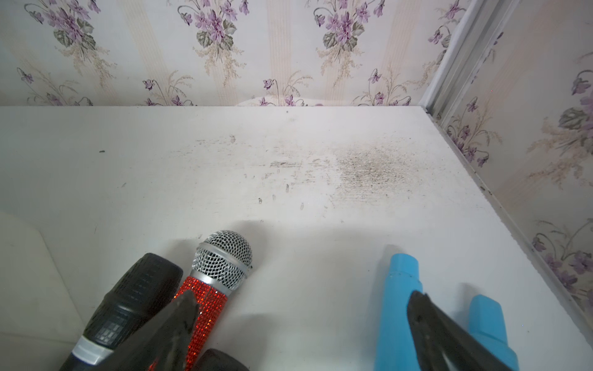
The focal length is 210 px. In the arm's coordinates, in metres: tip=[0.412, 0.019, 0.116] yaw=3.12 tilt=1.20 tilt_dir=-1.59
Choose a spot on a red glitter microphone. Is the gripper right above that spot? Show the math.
Red glitter microphone: pixel (224, 260)
Spot straight below the gripper: (297, 341)
Offset right in the image ≈ -0.061 m
Offset up in the image ≈ 0.045 m
Image right, in the arm's axes = (cos(yaw), sin(yaw)) = (cos(3.12), sin(3.12)) = (-1.000, 0.022)
Image up, in the arm's axes = (-sin(yaw), cos(yaw)) = (-0.022, -1.000)
Move = offset right × image right + offset up × image up = -0.061 × (-1.000, 0.022) + 0.045 × (-0.022, -1.000) = (0.060, -0.046) m
Target = tip + move = (0.412, 0.019) + (0.060, -0.046) = (0.472, -0.027) m
Distance to move = √(0.060² + (-0.046)²) = 0.076 m
Lined up (within 0.02 m)? 0.076 ≥ 0.02, so no
